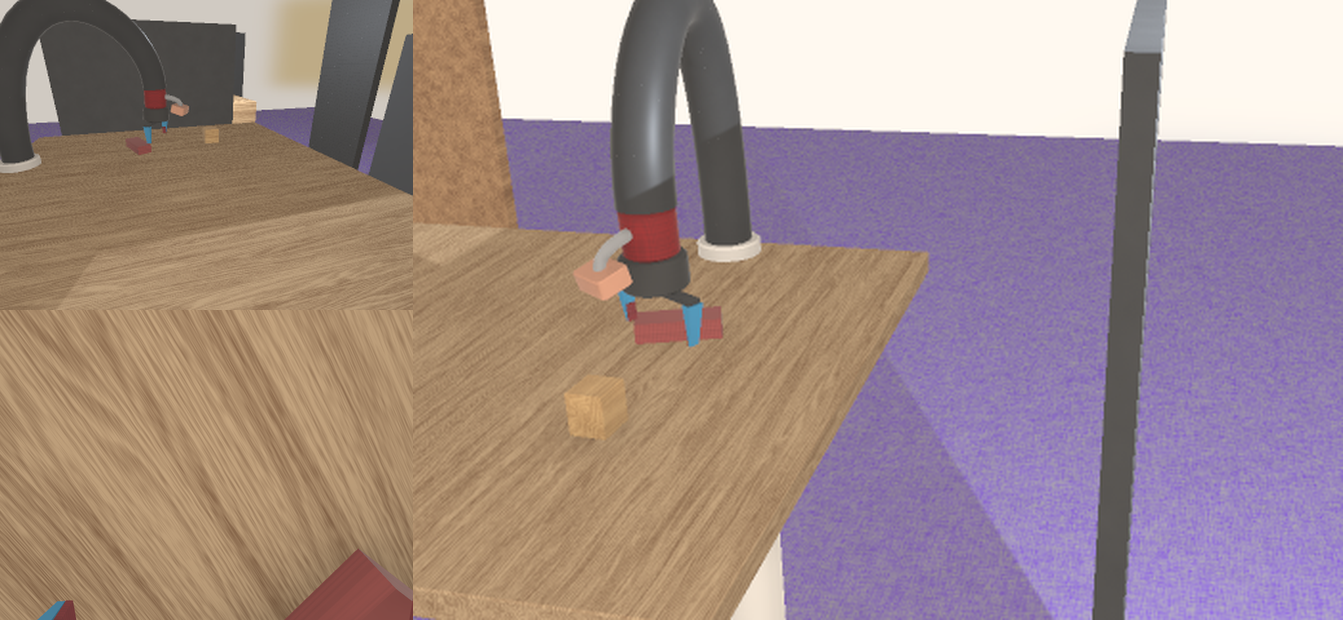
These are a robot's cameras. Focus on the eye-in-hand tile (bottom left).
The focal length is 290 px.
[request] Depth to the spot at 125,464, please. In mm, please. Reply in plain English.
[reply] The camera is separated from the spot at 125,464 by 111 millimeters.
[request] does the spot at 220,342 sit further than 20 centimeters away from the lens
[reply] no
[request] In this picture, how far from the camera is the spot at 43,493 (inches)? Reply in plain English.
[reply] The depth of the spot at 43,493 is 4.5 inches.
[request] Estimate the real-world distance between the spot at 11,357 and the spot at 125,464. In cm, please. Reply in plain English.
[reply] The actual distance between the spot at 11,357 and the spot at 125,464 is close to 5.3 centimeters.
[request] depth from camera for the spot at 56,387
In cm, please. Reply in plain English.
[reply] The z-distance from the camera to the spot at 56,387 is 10.3 centimeters.
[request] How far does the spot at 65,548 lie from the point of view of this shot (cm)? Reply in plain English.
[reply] The range from the camera to the spot at 65,548 is 12.1 centimeters.
